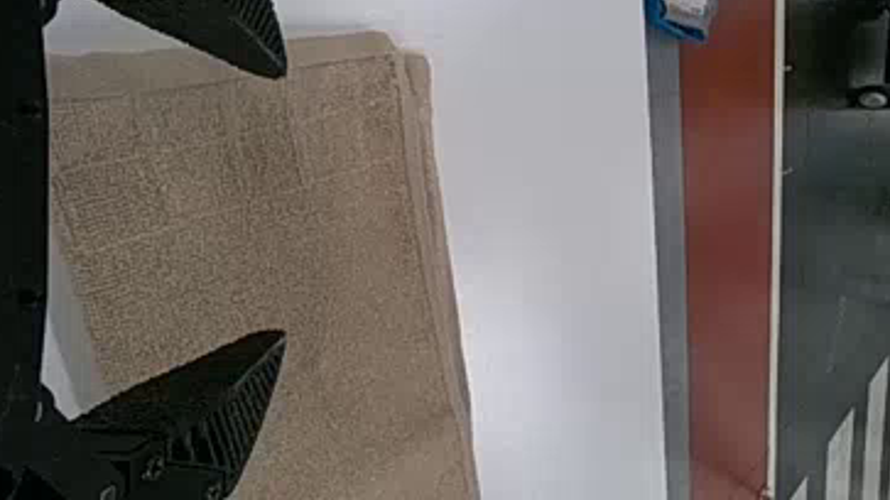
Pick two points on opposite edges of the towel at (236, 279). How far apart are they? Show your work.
True size ≈ 17.5 cm
Edge pixels: (68, 293), (447, 263)
Size in pixels = √((447 − 68)² + (293 − 263)²) = 380 px
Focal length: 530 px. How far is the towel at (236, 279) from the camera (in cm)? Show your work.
Distance = focal length × true size ÷ size in pixels = 530 × 17.5 ÷ 380 = 24.4 cm
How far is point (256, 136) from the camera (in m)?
0.235
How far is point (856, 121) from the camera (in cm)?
352.4
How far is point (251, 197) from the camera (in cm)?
23.7
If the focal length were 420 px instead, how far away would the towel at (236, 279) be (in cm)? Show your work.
Distance = focal length × true size ÷ size in pixels = 420 × 17.5 ÷ 380 = 19.3 cm
